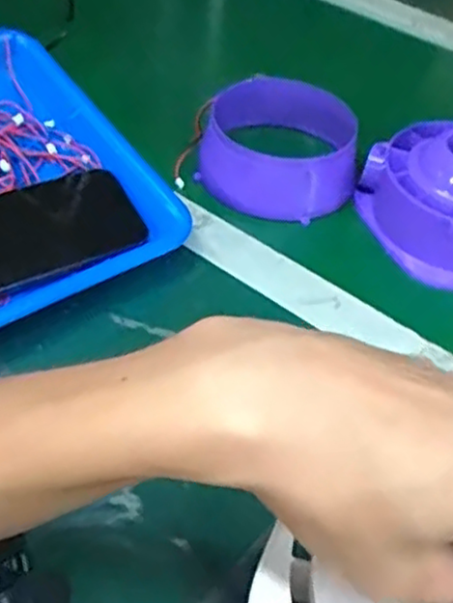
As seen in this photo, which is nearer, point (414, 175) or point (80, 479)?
point (80, 479)

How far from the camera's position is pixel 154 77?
1.006m

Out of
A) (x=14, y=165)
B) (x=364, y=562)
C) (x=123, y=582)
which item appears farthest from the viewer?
(x=14, y=165)

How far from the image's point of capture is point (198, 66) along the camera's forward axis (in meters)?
1.031

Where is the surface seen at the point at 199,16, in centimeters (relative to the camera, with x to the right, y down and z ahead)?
(-3.8, -40.2, 95.7)

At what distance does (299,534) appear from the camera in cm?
19.5

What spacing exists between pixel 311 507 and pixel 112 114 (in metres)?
0.951

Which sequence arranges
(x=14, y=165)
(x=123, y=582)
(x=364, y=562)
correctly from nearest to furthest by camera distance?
(x=364, y=562) → (x=123, y=582) → (x=14, y=165)

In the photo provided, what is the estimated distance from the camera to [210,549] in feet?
1.117

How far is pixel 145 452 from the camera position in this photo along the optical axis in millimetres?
199

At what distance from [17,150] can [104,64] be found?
50.2 centimetres

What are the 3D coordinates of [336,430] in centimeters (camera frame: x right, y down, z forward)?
(2.9, 3.4, 18.6)

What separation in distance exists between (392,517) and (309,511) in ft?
0.078

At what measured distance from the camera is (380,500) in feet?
0.626

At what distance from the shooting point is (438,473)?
19.1cm

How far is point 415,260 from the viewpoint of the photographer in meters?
0.492

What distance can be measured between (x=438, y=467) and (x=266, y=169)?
332 millimetres

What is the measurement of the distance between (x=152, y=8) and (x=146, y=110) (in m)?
0.181

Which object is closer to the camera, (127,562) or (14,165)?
(127,562)

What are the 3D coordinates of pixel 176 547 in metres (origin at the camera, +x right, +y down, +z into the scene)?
(-0.024, 0.117, 0.341)

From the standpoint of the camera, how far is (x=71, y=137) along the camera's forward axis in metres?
0.506

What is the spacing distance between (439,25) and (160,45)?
404mm

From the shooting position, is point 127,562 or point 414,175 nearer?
point 127,562
